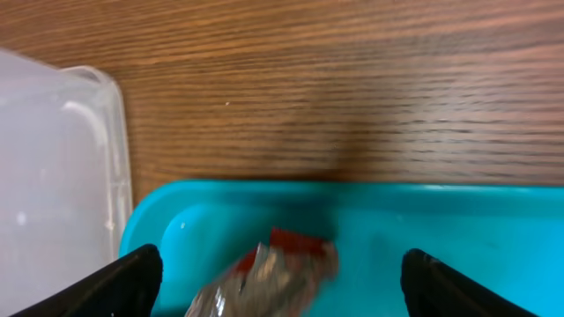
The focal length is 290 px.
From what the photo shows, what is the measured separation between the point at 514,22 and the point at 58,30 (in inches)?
10.36

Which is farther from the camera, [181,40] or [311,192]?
[181,40]

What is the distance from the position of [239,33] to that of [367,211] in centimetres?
11.3

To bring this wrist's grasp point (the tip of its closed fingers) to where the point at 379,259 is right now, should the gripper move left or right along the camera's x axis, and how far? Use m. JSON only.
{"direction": "right", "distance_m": 0.045}

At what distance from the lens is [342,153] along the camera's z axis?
13.7 centimetres

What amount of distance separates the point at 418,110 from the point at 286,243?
0.082 m

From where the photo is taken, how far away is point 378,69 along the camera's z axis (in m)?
0.132

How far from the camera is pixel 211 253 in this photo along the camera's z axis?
15.6 cm

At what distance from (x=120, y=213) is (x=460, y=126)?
0.188m

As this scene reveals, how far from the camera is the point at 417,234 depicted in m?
0.124

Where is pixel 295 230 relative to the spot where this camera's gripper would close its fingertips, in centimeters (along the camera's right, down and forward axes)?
(0.7, 0.1, 4.6)

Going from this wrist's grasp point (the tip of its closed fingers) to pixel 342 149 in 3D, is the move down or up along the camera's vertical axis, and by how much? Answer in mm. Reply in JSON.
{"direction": "up", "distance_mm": 39}

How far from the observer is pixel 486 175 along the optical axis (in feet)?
0.390

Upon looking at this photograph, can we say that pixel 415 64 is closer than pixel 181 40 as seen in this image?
Yes

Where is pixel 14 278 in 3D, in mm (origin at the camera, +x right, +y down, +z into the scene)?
(-196, 87, 208)

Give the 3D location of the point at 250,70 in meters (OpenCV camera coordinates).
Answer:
(-0.017, -0.047, 0.152)

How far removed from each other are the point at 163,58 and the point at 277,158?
9.3 cm

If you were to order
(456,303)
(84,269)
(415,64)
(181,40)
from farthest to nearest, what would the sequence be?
(84,269) → (181,40) → (415,64) → (456,303)

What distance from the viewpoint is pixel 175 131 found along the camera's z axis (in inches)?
6.55

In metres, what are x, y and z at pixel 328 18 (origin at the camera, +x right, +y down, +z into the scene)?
(0.022, -0.069, 0.138)

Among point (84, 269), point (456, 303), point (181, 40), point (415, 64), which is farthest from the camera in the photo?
point (84, 269)

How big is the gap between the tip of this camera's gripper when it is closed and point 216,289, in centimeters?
2.8

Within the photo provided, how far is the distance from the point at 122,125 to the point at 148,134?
0.056ft

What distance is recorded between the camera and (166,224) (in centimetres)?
16.4

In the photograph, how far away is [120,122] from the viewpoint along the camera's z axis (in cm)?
17.3

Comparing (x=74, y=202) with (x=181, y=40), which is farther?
(x=74, y=202)

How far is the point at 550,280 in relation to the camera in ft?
0.362
